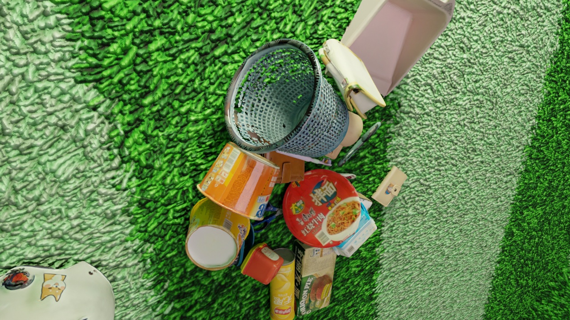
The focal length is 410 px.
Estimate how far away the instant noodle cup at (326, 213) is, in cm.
101.0
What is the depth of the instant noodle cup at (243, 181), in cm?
82.7
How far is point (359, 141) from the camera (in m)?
1.002
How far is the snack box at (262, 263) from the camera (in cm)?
100.1
